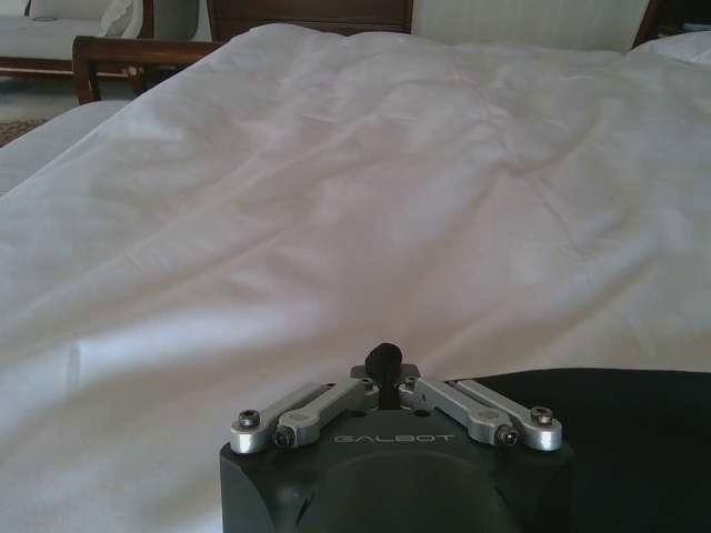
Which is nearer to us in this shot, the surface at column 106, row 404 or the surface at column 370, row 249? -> surface at column 106, row 404
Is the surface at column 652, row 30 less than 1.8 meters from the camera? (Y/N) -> N
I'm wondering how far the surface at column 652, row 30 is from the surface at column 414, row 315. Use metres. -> 3.508
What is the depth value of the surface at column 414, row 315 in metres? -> 0.271
